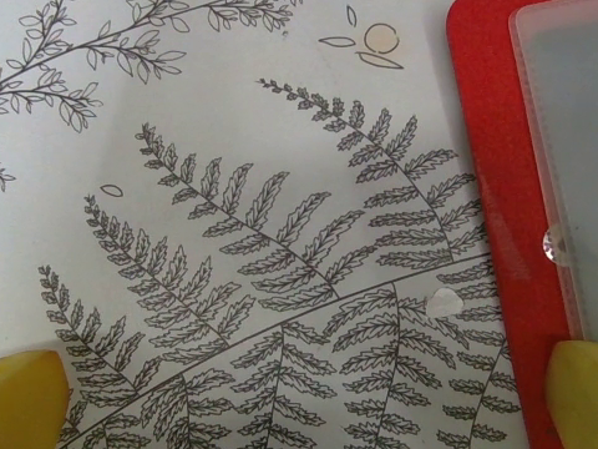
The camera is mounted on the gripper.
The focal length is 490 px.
Fingertips to the card holder at <486, 142>, what's the distance, in centimeters? Leave out the unit. 5.8
